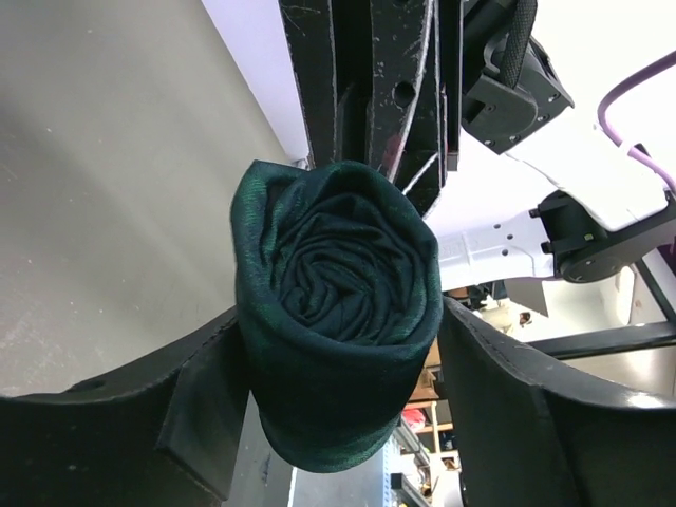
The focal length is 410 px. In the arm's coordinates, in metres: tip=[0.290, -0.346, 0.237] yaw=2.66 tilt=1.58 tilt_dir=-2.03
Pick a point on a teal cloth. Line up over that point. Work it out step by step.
Teal cloth: pixel (339, 285)
Spot straight below the gripper: left of the image
Error right in the image: about -0.027 m (as if seen from straight overhead; perspective puts the point's pixel right of the landing spot)
Error up in the image: about -0.013 m
Image right, in the arm's axes = (cos(yaw), sin(yaw)) = (cos(2.66), sin(2.66)) = (-0.886, 0.463)
Image up, in the arm's axes = (-sin(yaw), cos(yaw)) = (-0.463, -0.886)
Move = error right * image right + error up * image up = -0.027 * (-0.886, 0.463) + (-0.013) * (-0.463, -0.886) = (0.030, -0.001) m
Target = tip + move = (0.290, -0.346) + (0.030, -0.001) = (0.320, -0.347) m
Distance to move = sqrt(0.030^2 + (-0.001)^2) = 0.030 m
Lined up before the move (within 0.02 m)? 0.030 >= 0.02, so no
